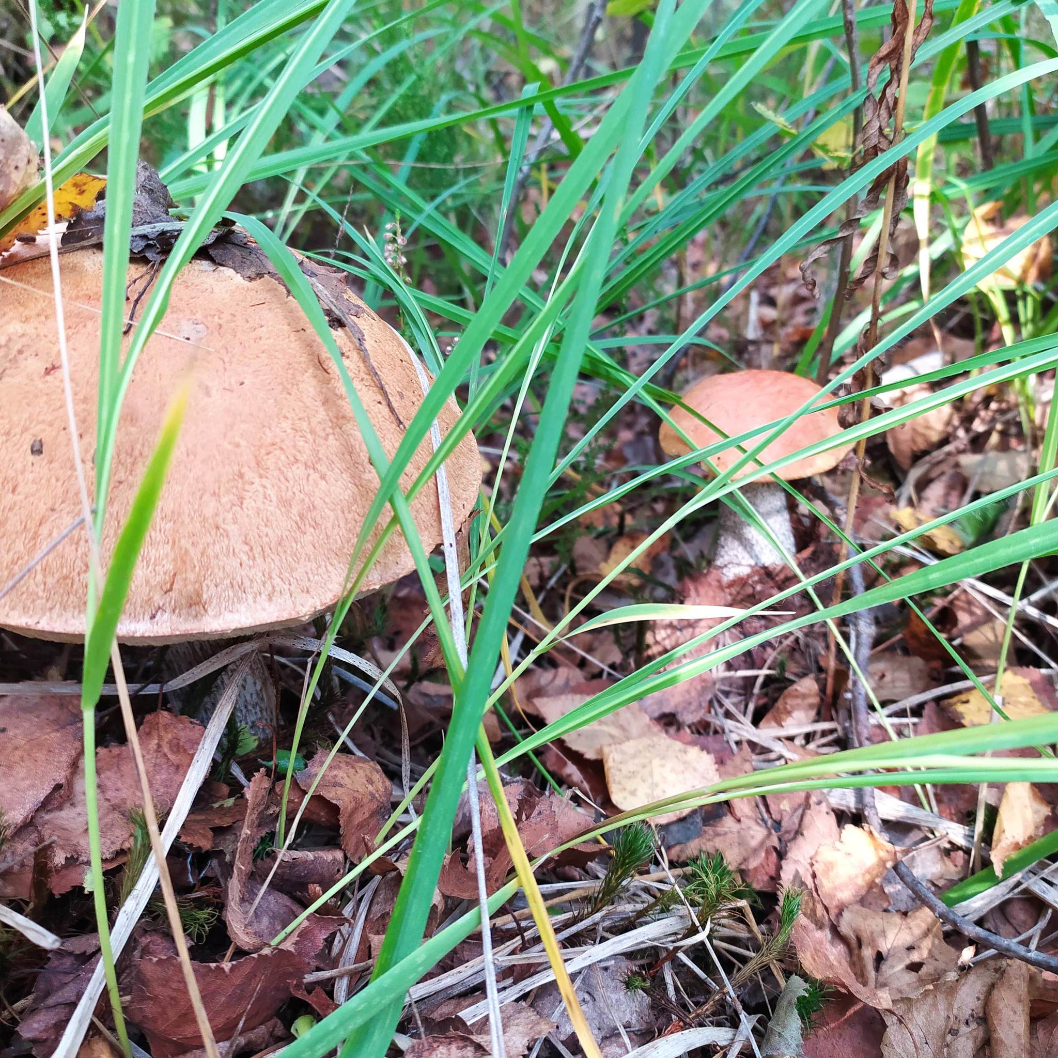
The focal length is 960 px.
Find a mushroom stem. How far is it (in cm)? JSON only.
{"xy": [748, 538], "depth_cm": 35.8}
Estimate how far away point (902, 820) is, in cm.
28.3
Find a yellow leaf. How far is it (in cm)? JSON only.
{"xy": [655, 773], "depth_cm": 29.1}
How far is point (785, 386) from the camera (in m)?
0.324
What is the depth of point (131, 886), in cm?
21.6
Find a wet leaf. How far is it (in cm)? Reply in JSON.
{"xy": [351, 797], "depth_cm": 25.0}
